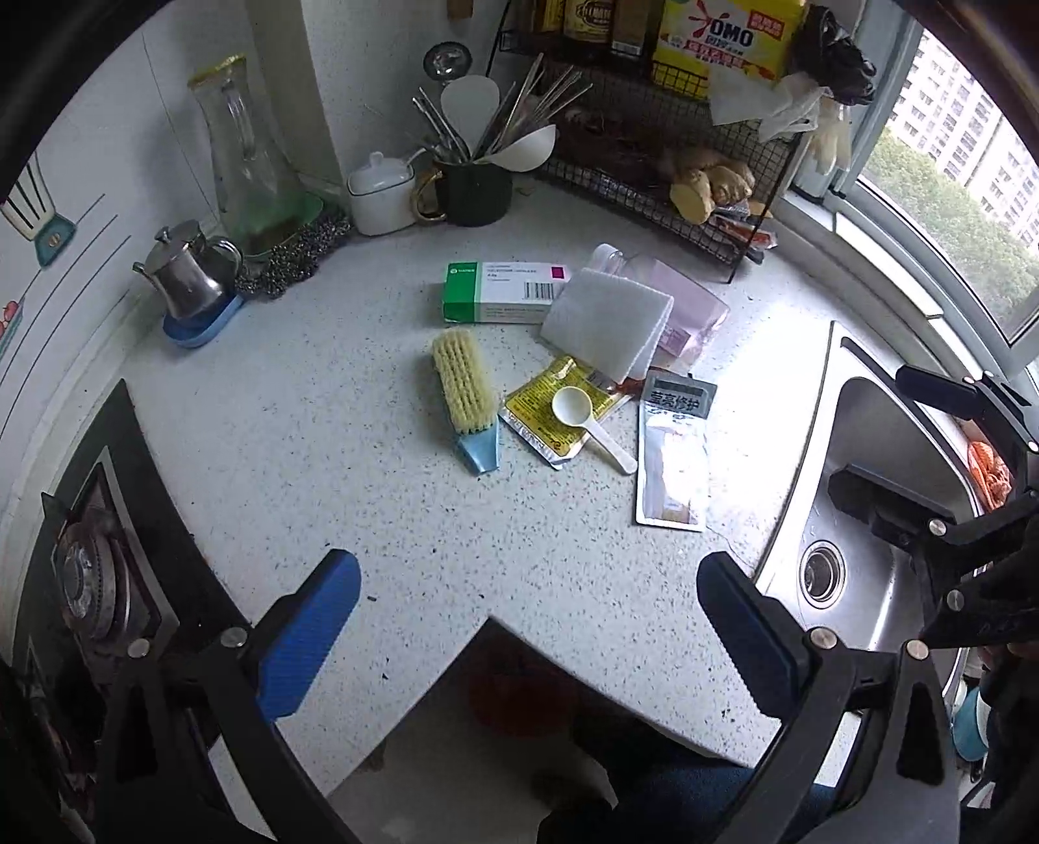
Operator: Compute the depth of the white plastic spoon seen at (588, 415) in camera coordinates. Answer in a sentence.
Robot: From the lens, the white plastic spoon seen at (588, 415) is about 291 millimeters away.
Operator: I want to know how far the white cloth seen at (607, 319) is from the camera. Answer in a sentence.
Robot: Measured from the camera, the white cloth seen at (607, 319) is 293 millimeters away.
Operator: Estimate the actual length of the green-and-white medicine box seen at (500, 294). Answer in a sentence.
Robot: The physical length of the green-and-white medicine box seen at (500, 294) comes to roughly 100 millimeters.
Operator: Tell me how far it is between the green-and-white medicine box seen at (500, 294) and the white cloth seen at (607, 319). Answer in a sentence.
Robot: The actual distance between the green-and-white medicine box seen at (500, 294) and the white cloth seen at (607, 319) is close to 93 millimeters.
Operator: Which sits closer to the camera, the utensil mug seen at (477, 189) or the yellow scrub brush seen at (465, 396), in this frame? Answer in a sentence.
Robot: When the utensil mug seen at (477, 189) and the yellow scrub brush seen at (465, 396) are compared by distance to the camera, the closer is the yellow scrub brush.
